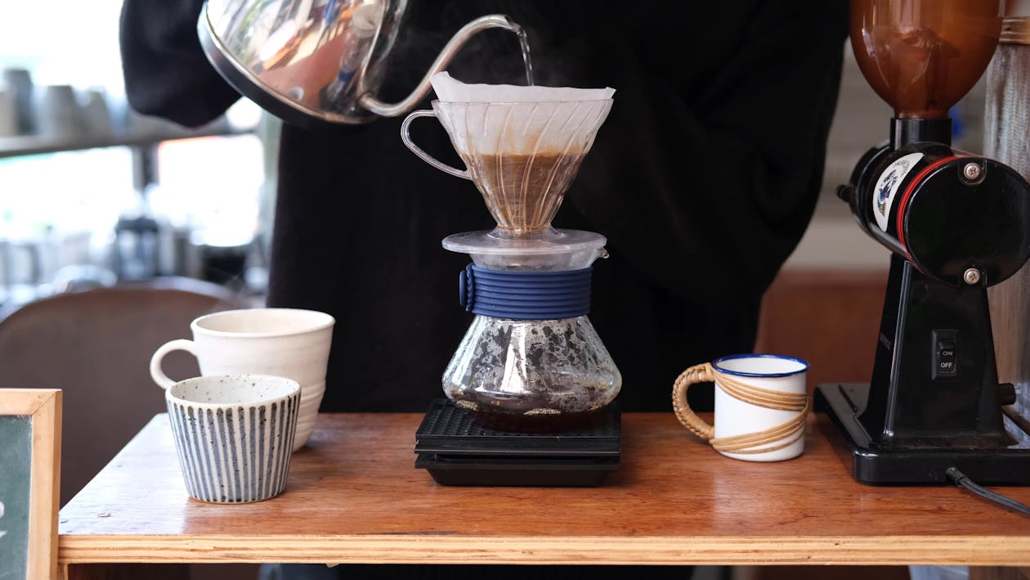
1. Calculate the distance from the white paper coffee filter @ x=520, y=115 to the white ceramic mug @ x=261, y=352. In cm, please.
Approximately 22.3 centimeters
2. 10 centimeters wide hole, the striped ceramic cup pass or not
Yes
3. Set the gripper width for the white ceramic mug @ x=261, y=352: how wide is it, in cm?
Approximately 9.1 centimeters
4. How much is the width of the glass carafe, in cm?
Approximately 11.7 centimeters
